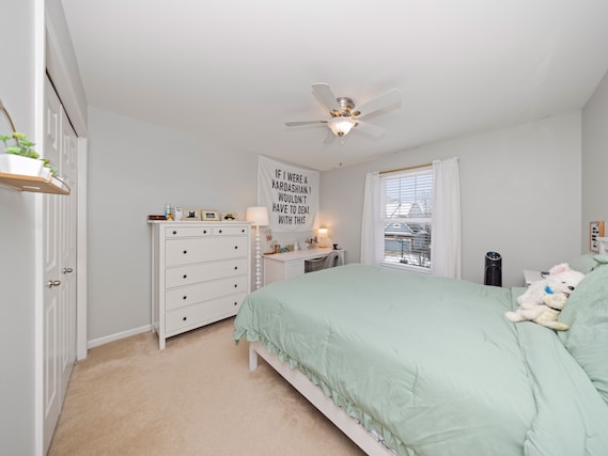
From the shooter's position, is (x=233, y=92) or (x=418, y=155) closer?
(x=233, y=92)

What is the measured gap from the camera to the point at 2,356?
2.49ft

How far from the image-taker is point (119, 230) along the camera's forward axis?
2.49 meters

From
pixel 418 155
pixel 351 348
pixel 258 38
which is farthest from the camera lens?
pixel 418 155

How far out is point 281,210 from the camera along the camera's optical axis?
4008 mm

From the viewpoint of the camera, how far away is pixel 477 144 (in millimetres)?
2818

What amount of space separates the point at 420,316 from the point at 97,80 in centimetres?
302

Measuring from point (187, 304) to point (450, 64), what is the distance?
3228 millimetres

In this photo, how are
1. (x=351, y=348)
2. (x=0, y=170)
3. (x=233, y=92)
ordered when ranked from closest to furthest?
1. (x=0, y=170)
2. (x=351, y=348)
3. (x=233, y=92)

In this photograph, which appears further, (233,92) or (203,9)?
(233,92)

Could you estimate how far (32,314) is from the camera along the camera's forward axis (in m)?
0.97

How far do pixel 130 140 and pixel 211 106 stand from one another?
106cm

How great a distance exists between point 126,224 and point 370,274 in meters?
2.71

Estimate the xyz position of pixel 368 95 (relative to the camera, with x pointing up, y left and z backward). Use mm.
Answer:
(1156, -566, -1972)

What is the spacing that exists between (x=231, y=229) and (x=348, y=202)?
227 cm

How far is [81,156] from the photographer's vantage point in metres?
2.16

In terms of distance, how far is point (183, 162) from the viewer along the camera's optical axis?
2.90 m

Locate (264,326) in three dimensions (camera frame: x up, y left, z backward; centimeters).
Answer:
(-75, 30, -173)

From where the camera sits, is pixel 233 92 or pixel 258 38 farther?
pixel 233 92

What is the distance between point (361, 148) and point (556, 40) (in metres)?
2.09

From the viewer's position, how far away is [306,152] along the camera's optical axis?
3.52 metres

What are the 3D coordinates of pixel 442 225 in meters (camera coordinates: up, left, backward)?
(0.03, -1.91, -3.06)

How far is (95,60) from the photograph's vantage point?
5.42ft
